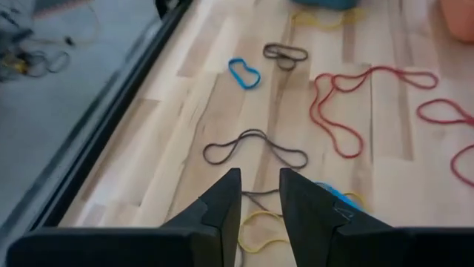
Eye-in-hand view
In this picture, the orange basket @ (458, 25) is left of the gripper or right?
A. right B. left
A. right
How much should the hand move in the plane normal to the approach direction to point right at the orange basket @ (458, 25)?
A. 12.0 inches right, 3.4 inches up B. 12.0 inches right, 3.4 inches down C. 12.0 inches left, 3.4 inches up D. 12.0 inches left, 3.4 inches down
A. 12.0 inches right, 3.4 inches up
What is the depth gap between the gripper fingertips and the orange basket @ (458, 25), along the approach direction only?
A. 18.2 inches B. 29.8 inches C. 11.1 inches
C. 11.1 inches
